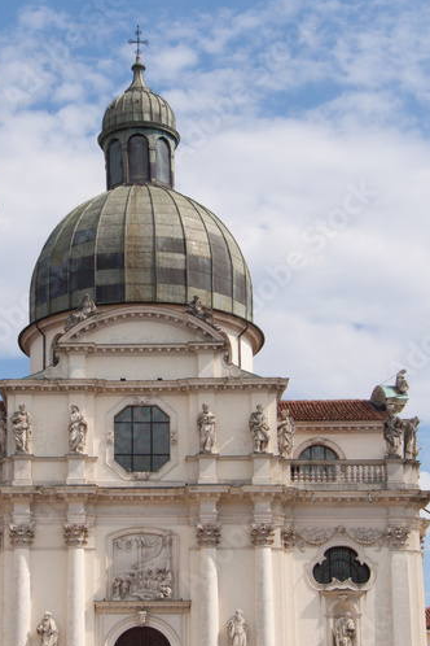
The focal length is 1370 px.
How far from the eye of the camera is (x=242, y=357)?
48318 mm

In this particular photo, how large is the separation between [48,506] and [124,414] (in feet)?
12.2

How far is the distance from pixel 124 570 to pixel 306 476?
250 inches

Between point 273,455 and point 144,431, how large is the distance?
4099 millimetres

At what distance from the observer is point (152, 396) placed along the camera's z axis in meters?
42.7

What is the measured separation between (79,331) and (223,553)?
8141 mm

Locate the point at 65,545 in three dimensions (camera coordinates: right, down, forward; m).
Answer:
(-4.49, 6.67, 41.18)

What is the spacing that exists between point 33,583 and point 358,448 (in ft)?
36.4

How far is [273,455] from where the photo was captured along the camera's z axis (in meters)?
41.9

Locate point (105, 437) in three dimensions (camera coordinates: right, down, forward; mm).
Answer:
(-3375, 3536, 42318)

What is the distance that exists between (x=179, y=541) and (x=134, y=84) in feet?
63.0

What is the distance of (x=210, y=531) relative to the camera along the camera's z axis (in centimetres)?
4124

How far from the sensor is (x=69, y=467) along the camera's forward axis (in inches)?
1637

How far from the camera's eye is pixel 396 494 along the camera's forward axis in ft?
137

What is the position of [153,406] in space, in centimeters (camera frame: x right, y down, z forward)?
(-191, 260, 4269)

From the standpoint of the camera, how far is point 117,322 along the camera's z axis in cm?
4319

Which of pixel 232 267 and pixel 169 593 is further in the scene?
pixel 232 267

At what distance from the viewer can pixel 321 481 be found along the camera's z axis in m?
42.7

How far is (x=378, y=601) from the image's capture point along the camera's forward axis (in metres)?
41.6

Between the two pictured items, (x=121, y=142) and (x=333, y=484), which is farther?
(x=121, y=142)
